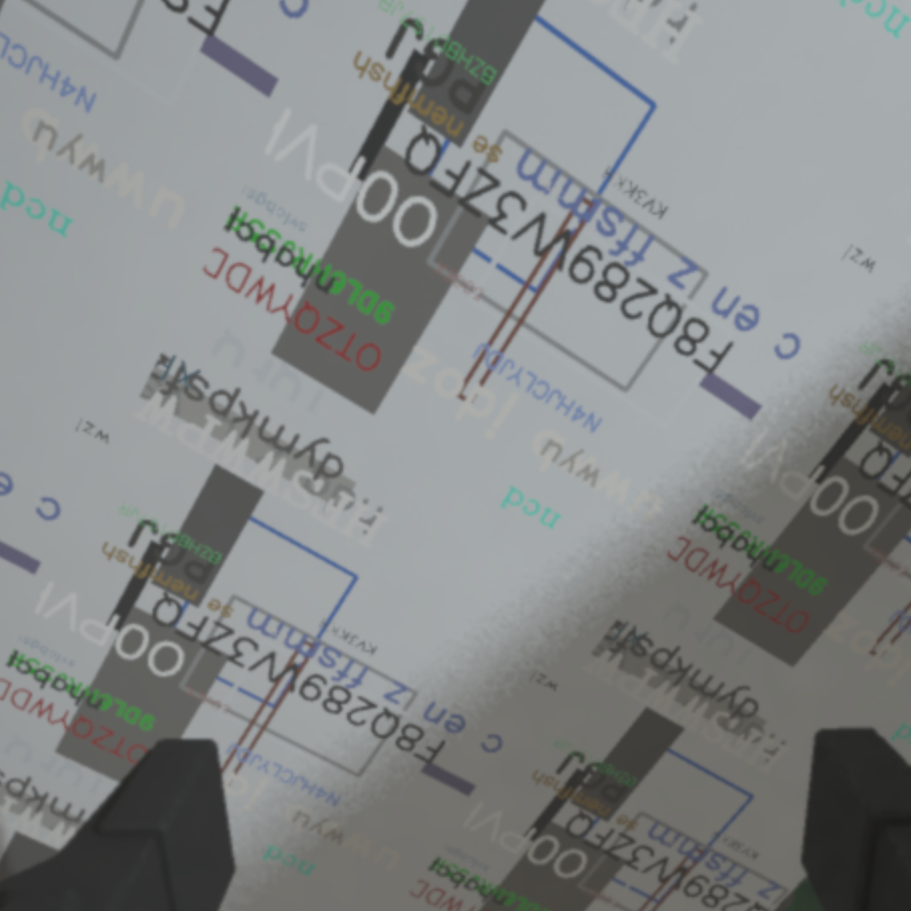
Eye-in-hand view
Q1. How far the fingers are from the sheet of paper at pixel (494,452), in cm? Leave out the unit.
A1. 6.9

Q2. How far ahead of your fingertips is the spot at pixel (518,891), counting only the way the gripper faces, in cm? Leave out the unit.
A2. 6.6

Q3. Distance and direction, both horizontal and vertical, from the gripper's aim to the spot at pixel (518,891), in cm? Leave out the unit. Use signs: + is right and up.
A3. [0.2, -7.3]

